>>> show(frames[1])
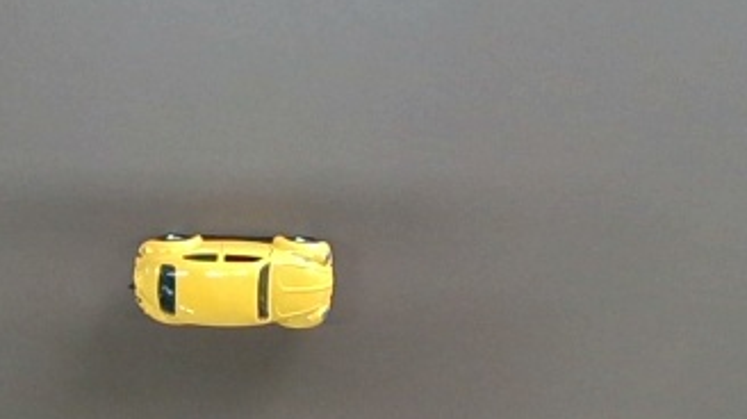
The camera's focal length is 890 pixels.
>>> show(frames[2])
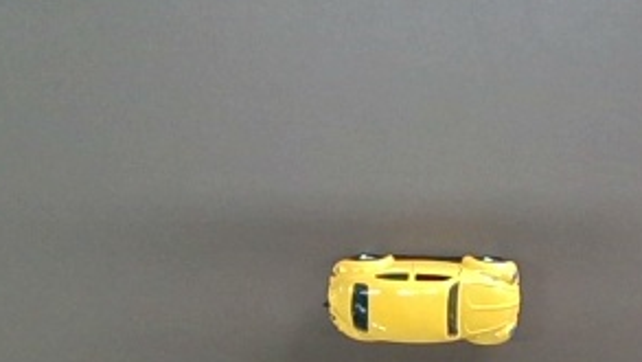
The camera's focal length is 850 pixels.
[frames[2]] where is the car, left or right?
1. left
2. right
2
